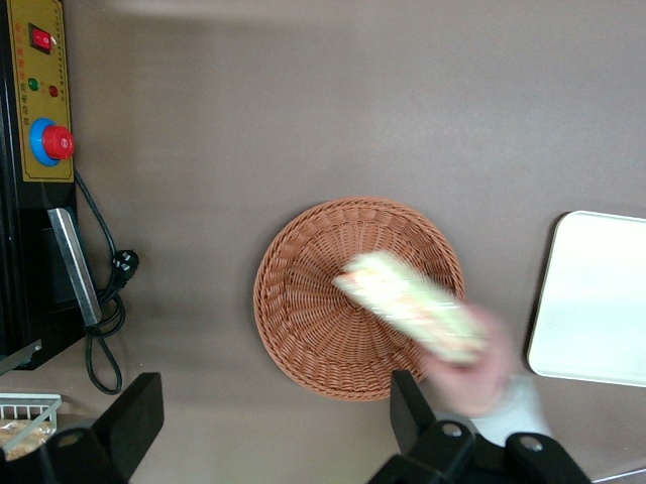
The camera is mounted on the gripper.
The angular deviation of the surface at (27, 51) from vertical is 4°.
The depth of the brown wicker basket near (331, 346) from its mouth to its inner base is 4.7 cm.
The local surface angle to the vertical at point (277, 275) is 30°.
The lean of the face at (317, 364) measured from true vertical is 42°.
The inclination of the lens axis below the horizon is 82°.
